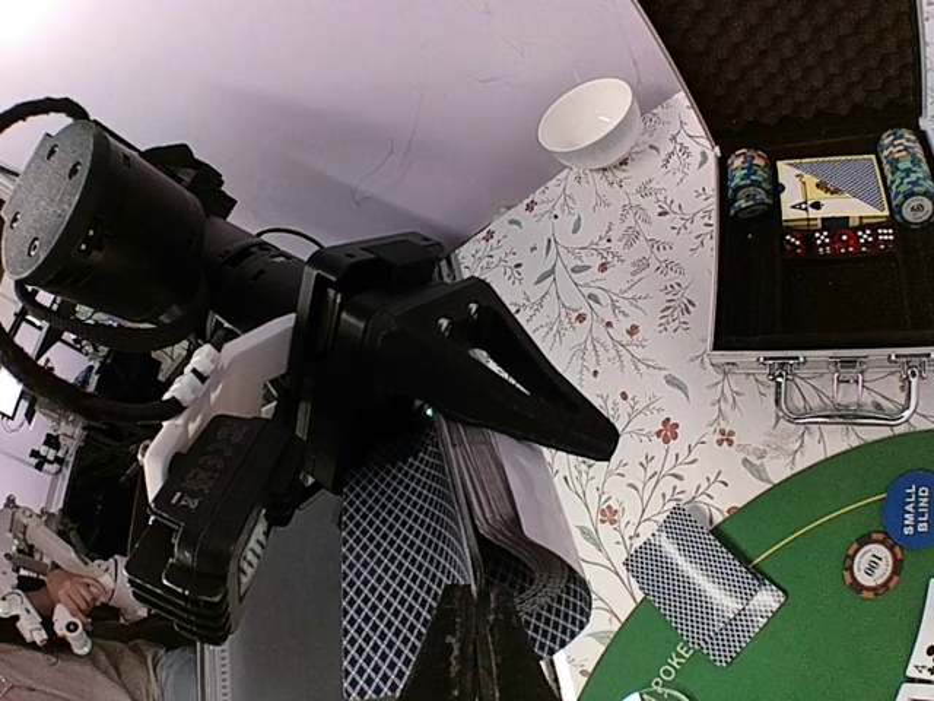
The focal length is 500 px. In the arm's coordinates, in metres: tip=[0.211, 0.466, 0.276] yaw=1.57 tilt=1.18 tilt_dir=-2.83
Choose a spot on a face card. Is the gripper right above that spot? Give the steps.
Face card: at (689, 576)
Going straight down, the gripper lands at: (548, 610)
Error right in the image ≈ -0.015 m (as if seen from straight overhead; perspective puts the point's pixel right of the landing spot)
Error up in the image ≈ 0.031 m
Image right, in the arm's axes = (cos(yaw), sin(yaw)) = (cos(1.57), sin(1.57)) = (0.001, 1.000)
Image up, in the arm's axes = (-sin(yaw), cos(yaw)) = (-1.000, 0.001)
Move = error right · image right + error up · image up = -0.015 · (0.001, 1.000) + 0.031 · (-1.000, 0.001) = (-0.031, -0.015) m
New position = tip + move = (0.211, 0.466) + (-0.031, -0.015) = (0.180, 0.451) m
Distance to move = √((-0.031)² + (-0.015)²) = 0.034 m
Lined up (within 0.02 m)? 0.034 ≥ 0.02, so no
